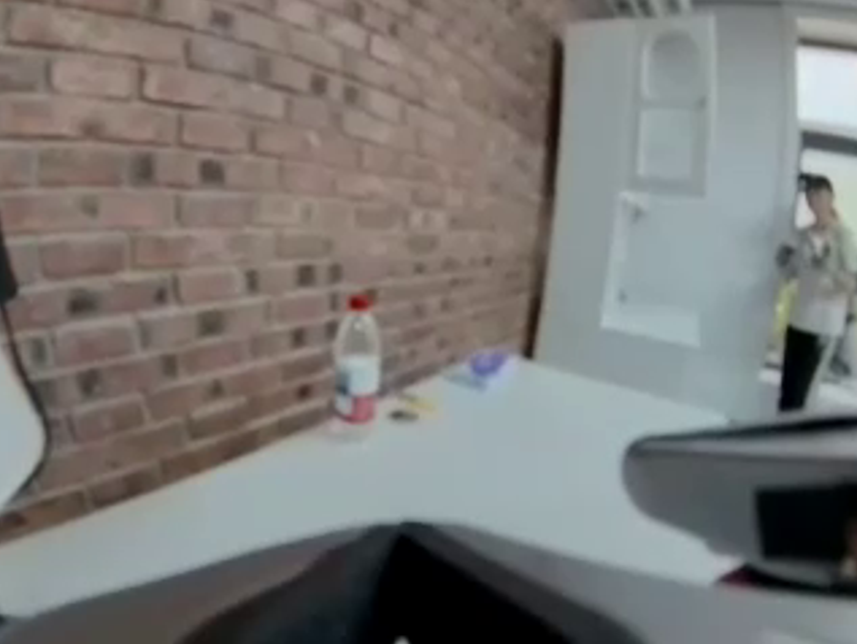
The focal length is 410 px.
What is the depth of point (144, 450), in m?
0.559
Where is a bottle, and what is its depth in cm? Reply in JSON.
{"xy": [355, 339], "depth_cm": 56.9}
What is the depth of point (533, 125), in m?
1.340
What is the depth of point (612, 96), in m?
1.244
